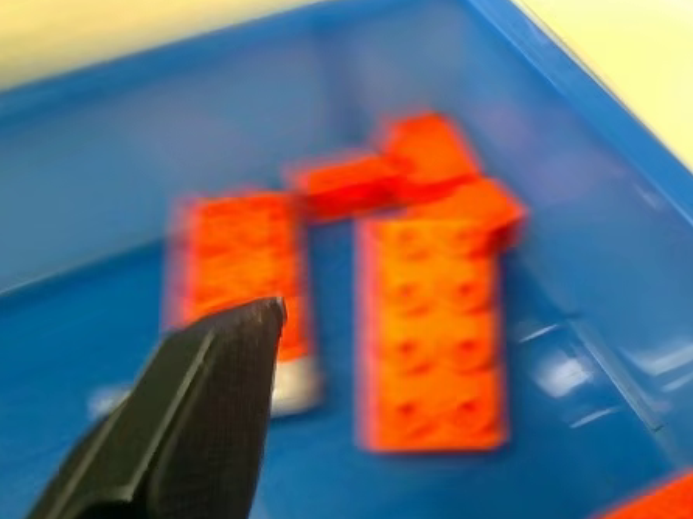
[INFO] the surface at (x=98, y=423) to the surface at (x=549, y=449) dist: 4.7 in
[INFO] measured distance the surface at (x=487, y=397) to the surface at (x=216, y=400): 3.9 in
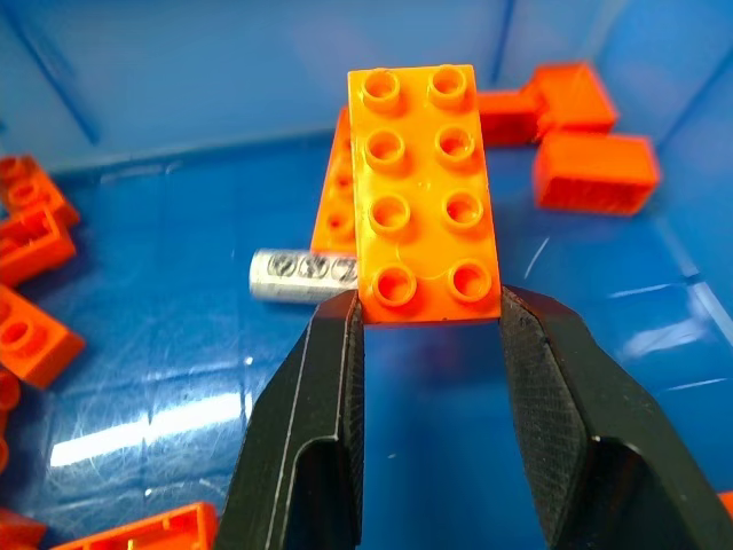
[INFO] the surface at (x=562, y=321) to the surface at (x=546, y=336) dist: 0.2 in
[INFO] measured distance the surface at (x=488, y=203) to the surface at (x=583, y=128): 3.6 in
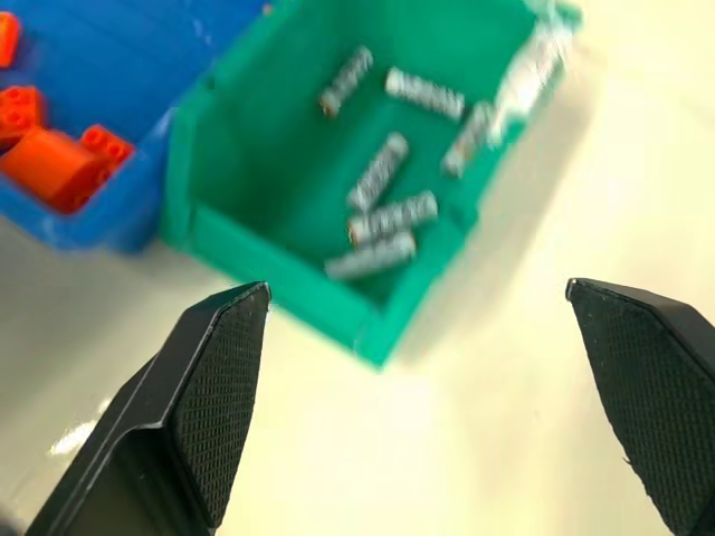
[INFO] the surface at (x=515, y=292) to the surface at (x=539, y=75) dist: 4.3 in
[INFO] measured distance the surface at (x=584, y=191) to the surface at (x=20, y=485): 12.8 in
